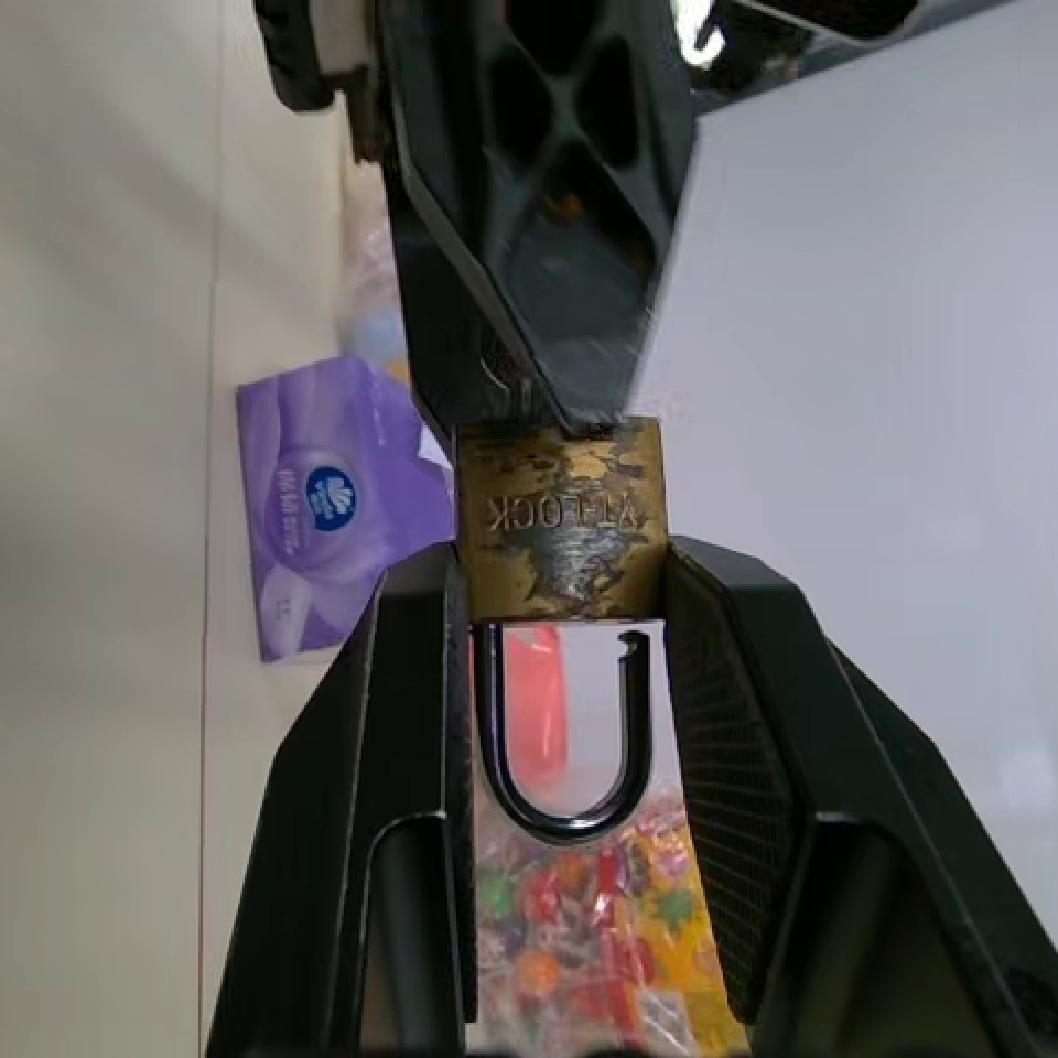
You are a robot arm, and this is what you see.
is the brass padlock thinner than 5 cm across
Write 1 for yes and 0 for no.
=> 1
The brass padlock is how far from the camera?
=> 9.6 cm
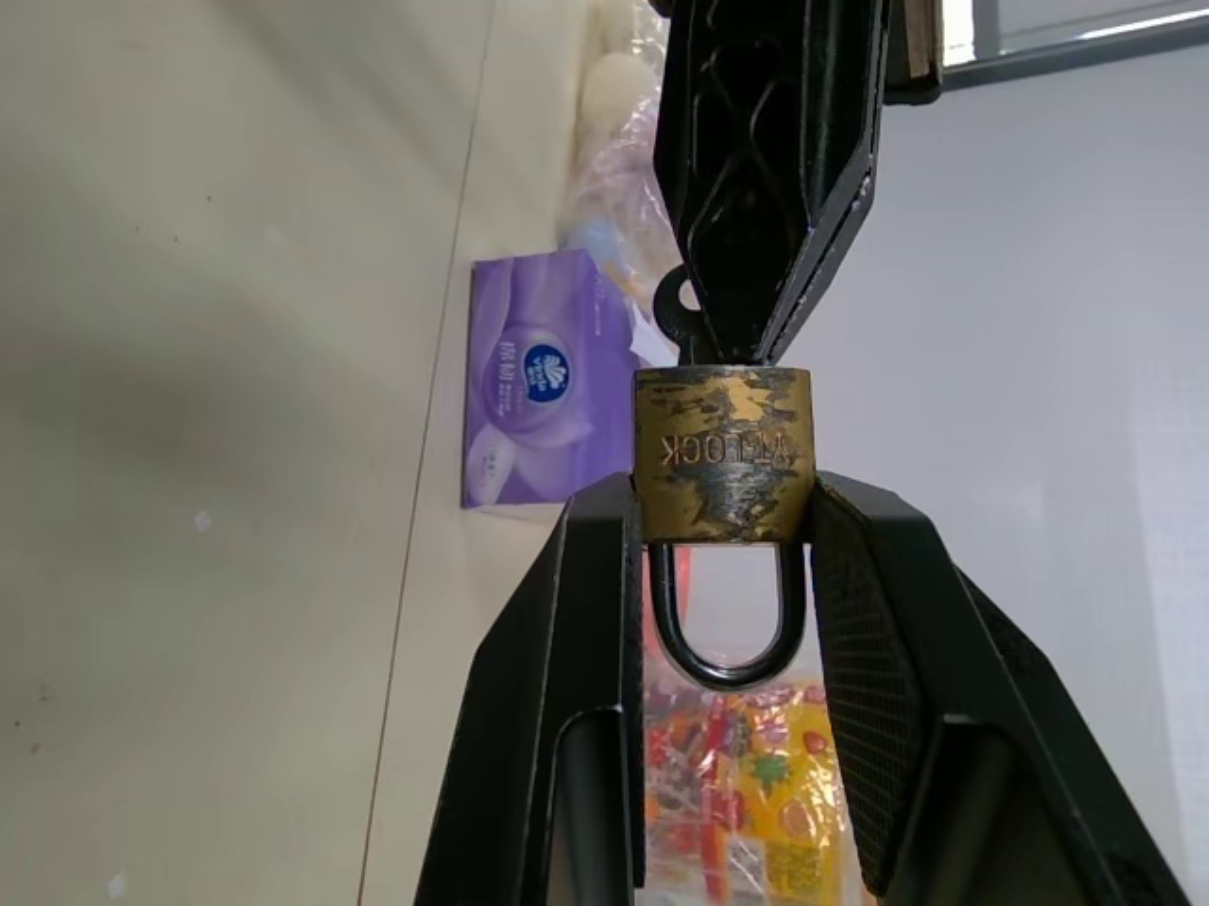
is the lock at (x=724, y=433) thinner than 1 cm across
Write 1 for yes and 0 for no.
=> 0
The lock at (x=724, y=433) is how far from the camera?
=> 9.9 cm
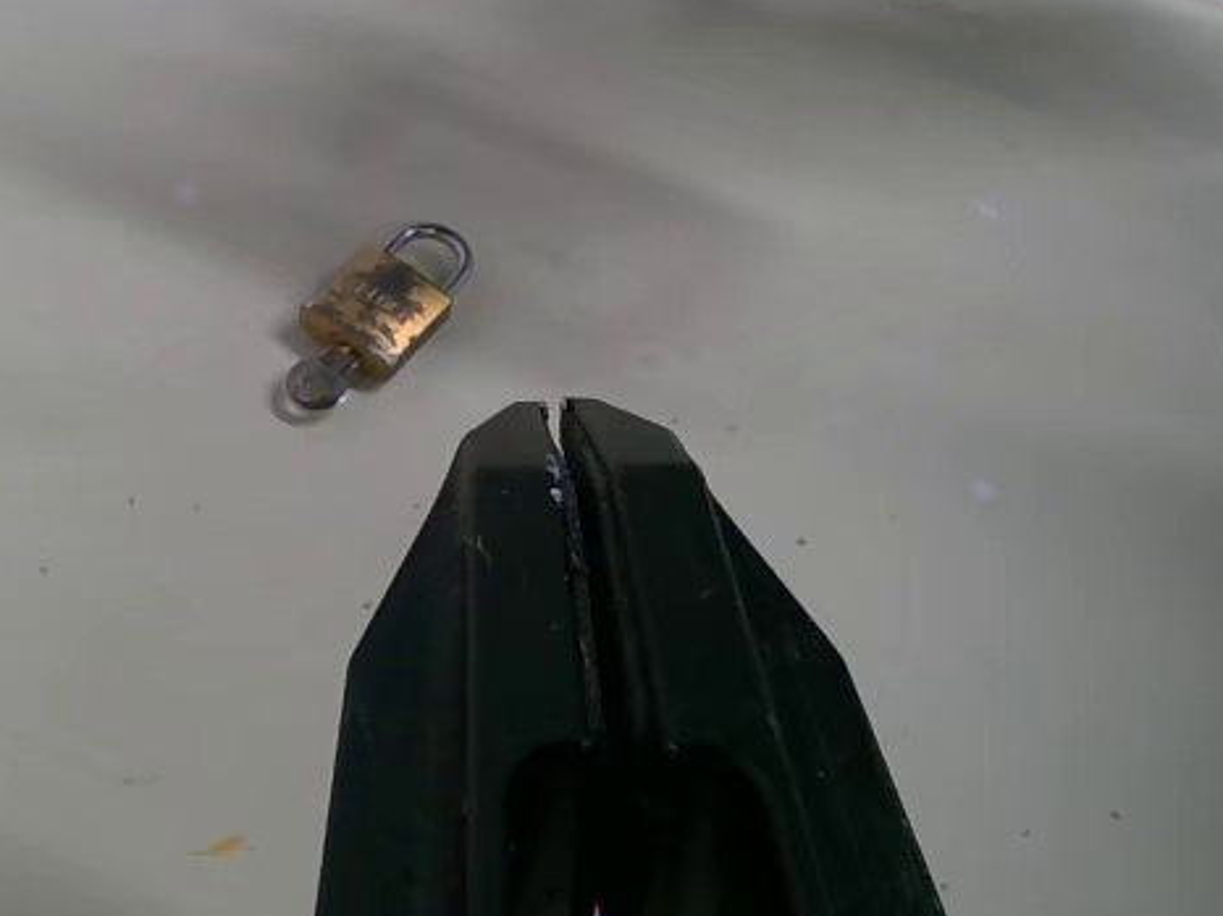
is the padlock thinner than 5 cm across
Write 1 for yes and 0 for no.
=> 1
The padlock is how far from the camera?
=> 20.3 cm
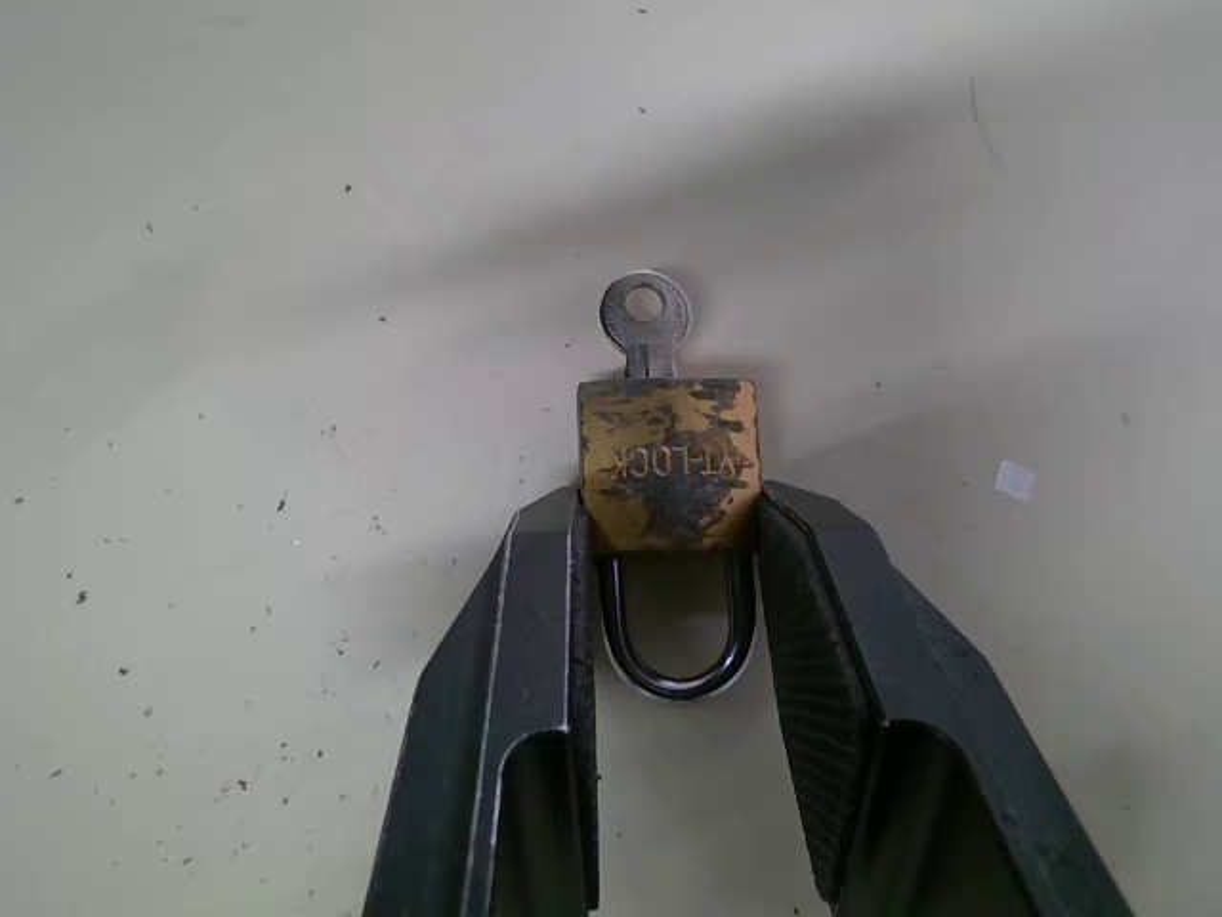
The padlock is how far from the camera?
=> 9.7 cm
